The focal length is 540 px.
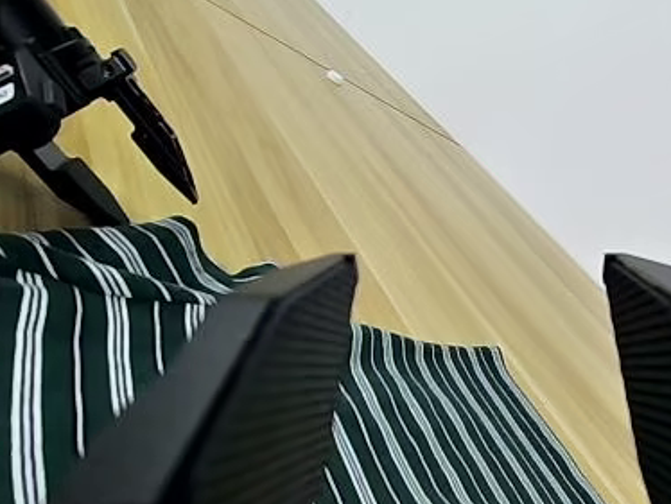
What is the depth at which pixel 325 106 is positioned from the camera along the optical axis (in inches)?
28.01

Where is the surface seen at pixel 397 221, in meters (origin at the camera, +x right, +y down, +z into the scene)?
(0.065, -0.032, 0.566)

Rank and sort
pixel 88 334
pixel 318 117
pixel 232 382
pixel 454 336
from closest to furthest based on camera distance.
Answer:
pixel 232 382
pixel 88 334
pixel 454 336
pixel 318 117

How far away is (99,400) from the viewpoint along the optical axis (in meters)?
0.243

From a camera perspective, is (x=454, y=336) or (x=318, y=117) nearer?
(x=454, y=336)

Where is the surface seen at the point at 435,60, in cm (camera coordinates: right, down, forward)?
(16.6, -32.4, 88.9)

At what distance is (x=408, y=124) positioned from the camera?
2.753ft

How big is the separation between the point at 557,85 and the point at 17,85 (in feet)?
2.256

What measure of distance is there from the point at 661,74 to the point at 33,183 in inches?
27.82

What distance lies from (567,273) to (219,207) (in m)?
0.539

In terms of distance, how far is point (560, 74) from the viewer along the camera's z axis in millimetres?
745

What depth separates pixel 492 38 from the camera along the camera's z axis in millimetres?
815

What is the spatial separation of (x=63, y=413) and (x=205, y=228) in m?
0.173

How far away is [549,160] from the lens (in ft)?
2.466

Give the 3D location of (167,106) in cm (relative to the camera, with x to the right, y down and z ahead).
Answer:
(-13.9, -12.3, 48.5)

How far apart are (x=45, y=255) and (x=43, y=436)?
3.48 inches

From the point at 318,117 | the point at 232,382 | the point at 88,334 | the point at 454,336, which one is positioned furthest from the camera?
the point at 318,117

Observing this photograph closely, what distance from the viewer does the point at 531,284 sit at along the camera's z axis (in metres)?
0.656

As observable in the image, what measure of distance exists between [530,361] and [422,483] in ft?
0.731

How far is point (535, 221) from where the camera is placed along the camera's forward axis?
83.3cm

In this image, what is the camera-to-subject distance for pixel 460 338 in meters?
0.459

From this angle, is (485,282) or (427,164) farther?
(427,164)

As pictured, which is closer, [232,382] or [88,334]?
[232,382]
